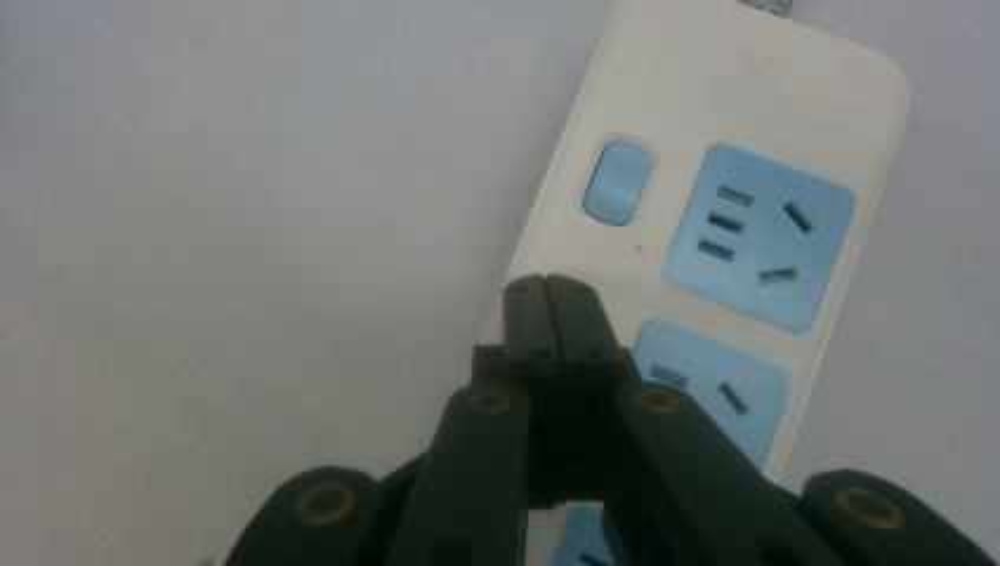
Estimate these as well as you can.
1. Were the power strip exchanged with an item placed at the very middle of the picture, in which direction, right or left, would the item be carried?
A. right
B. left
A
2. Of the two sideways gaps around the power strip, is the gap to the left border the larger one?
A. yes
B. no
A
